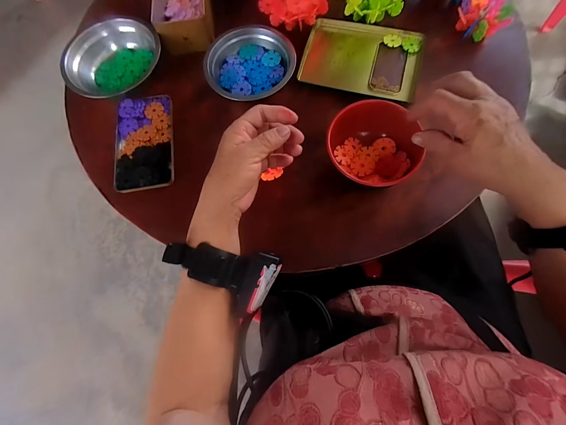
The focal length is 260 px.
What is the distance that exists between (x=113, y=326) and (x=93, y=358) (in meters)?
0.11

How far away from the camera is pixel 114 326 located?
2.950 feet

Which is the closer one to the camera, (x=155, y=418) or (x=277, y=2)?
(x=155, y=418)

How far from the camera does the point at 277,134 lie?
0.27m

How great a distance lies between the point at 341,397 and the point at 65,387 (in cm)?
108.5

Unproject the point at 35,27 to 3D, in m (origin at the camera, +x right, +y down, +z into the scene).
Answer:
(-1.225, -0.916, 1.293)

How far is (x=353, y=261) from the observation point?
36.3 centimetres

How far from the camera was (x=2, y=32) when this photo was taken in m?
1.25

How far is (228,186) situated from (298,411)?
0.19 metres

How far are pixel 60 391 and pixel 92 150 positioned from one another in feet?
2.91

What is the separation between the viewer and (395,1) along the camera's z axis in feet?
1.35

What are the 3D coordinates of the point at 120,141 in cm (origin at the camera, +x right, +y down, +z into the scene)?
(-26.7, -11.7, 42.9)

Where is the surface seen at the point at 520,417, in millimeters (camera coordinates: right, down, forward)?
(146, 126, 160)

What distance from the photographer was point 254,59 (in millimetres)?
441

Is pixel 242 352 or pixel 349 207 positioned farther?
pixel 349 207

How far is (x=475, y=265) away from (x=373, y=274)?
0.16m

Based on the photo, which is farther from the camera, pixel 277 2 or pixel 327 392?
pixel 277 2

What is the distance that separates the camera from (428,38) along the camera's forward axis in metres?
0.45

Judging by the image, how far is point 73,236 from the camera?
3.089ft

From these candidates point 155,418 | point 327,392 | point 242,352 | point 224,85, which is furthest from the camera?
point 224,85

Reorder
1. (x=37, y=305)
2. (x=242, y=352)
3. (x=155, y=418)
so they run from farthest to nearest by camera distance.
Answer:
(x=37, y=305), (x=242, y=352), (x=155, y=418)

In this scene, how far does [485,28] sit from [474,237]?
340 millimetres

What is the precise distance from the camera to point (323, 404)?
0.616 ft
